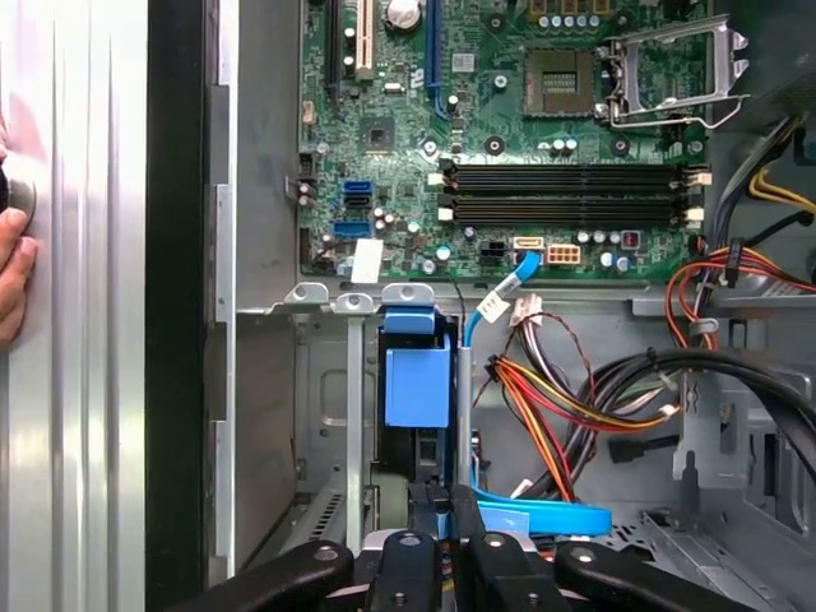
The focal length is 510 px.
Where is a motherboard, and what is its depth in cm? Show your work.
Location: (463, 143)
Edges: (300, 140), (705, 140)
Size in pixels = 705 - 300 = 405 px
Physical size ~ 24.3 cm
Distance = focal length * physical size / size in pixels = 510 * 24.3 / 405 = 30.6 cm
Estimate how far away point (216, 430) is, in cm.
16.2
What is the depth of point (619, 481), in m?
0.316
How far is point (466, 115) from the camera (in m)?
0.304
